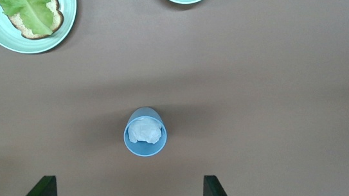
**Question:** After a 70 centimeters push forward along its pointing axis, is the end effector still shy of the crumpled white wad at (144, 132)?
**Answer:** no

